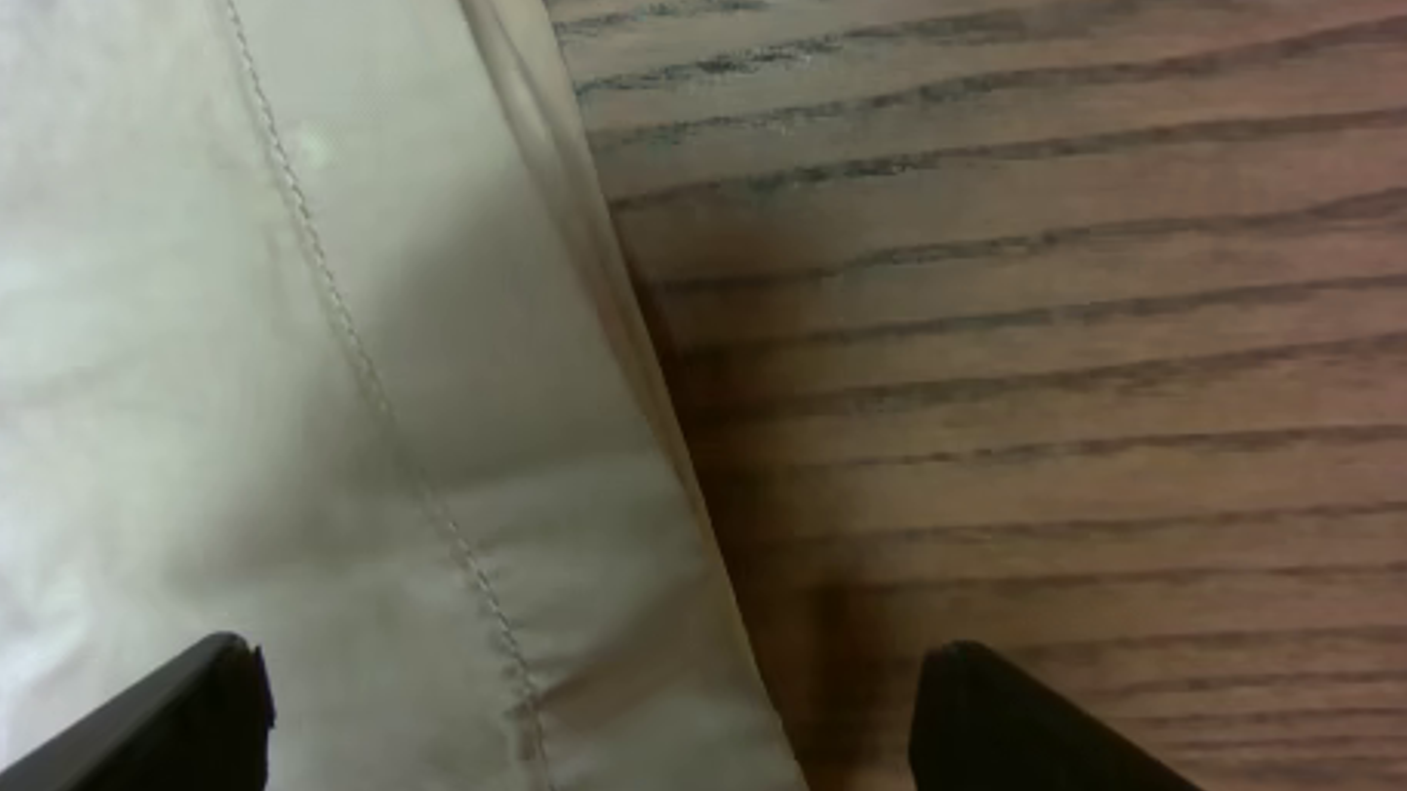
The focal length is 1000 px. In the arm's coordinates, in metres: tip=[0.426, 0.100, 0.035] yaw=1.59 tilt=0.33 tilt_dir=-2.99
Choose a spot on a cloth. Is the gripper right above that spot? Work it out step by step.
Cloth: pixel (137, 355)
Where the gripper would land: (601, 552)
Gap right in the image ≈ -0.065 m
Gap up in the image ≈ 0.025 m
Image right, in the arm's axes = (cos(yaw), sin(yaw)) = (cos(1.59), sin(1.59)) = (-0.019, 1.000)
Image up, in the arm's axes = (-sin(yaw), cos(yaw)) = (-1.000, -0.019)
Move = gap right × image right + gap up × image up = -0.065 × (-0.019, 1.000) + 0.025 × (-1.000, -0.019) = (-0.024, -0.065) m
New position = tip + move = (0.426, 0.100) + (-0.024, -0.065) = (0.402, 0.035) m
Distance to move = √((-0.024)² + (-0.065)²) = 0.069 m
Lined up (within 0.02 m)? 0.069 ≥ 0.02, so no
